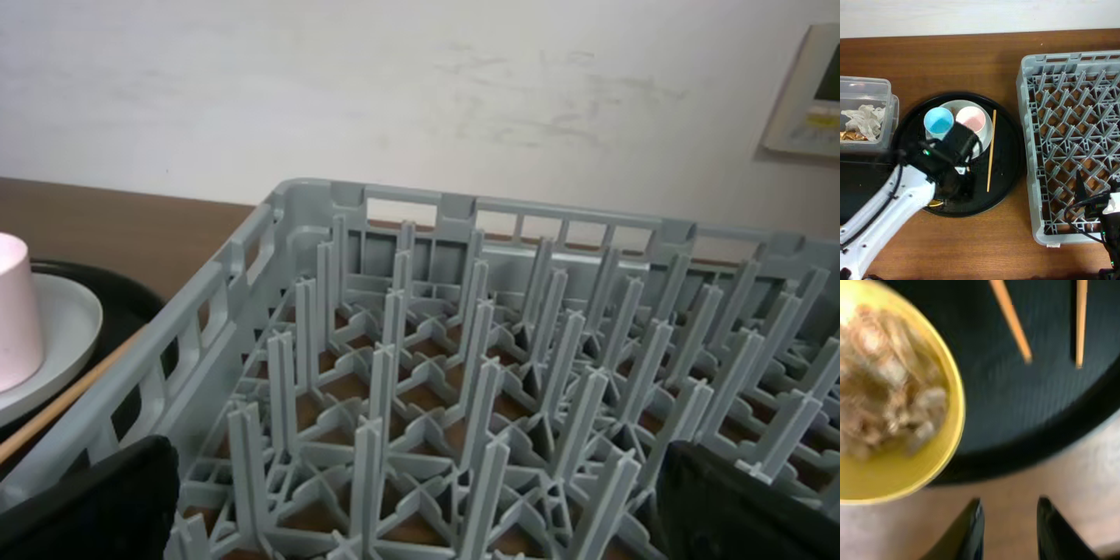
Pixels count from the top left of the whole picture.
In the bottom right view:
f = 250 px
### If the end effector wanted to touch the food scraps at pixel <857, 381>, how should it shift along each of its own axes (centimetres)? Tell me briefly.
10 centimetres left, 2 centimetres up and 9 centimetres forward.

